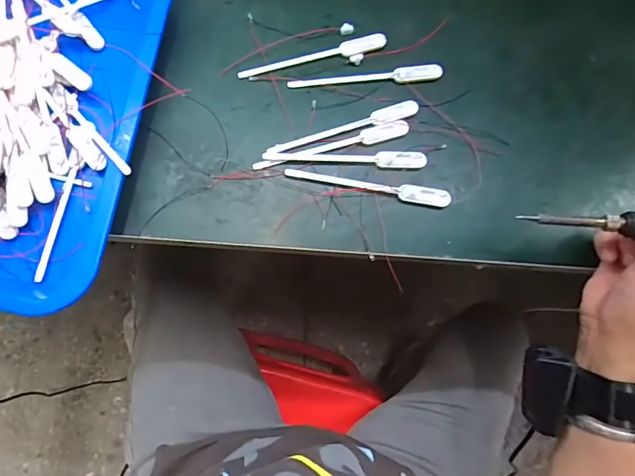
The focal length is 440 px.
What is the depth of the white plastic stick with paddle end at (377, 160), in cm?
39.7
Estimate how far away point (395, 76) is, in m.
0.413
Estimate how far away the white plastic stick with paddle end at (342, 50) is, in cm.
42.5
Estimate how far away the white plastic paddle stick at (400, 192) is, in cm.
39.4
